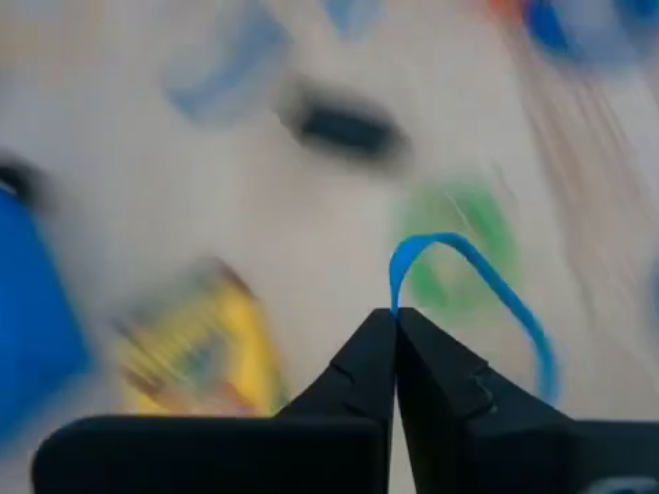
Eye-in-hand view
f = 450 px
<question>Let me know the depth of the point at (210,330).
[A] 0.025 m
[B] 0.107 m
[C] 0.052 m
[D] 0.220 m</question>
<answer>[D] 0.220 m</answer>
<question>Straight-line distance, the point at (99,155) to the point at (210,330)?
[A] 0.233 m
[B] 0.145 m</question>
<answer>[B] 0.145 m</answer>
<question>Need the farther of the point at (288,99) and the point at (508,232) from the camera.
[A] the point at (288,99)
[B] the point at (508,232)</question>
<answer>[A] the point at (288,99)</answer>
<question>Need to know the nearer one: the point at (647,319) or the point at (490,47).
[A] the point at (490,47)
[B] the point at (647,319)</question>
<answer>[B] the point at (647,319)</answer>
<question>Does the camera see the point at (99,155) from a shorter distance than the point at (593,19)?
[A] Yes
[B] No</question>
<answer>[B] No</answer>
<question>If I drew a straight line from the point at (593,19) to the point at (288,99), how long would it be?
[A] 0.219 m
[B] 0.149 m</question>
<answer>[B] 0.149 m</answer>
